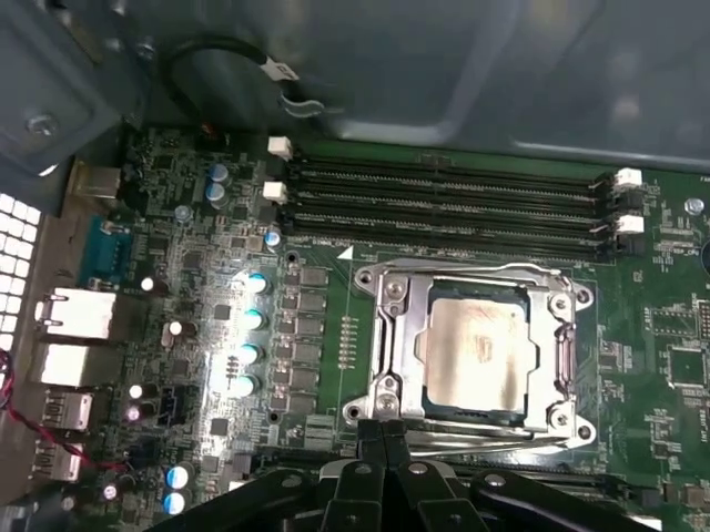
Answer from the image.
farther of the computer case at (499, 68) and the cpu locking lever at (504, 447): The cpu locking lever.
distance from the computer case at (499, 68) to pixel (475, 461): 147 millimetres.
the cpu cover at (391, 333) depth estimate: 180 millimetres.
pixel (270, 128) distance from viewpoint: 197 millimetres.
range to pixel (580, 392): 181 millimetres.
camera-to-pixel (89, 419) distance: 162 millimetres.
